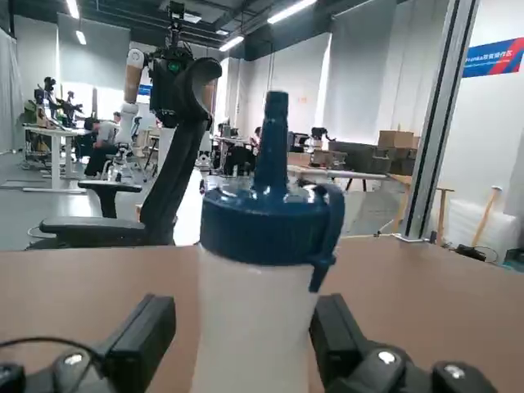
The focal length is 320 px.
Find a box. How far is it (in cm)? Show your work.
Position in the image: (401, 139)
Opposite edges: (379, 138), (413, 140)
Size in the image = sqrt((413 - 379)^2 + (140 - 138)^2) = 34 px
Physical size ≈ 28.7 cm
Distance = focal length * physical size / size in the image = 320 * 28.7 / 34 = 270.1 cm
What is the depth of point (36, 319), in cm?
27.9
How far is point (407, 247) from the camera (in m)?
0.627
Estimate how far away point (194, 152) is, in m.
0.922
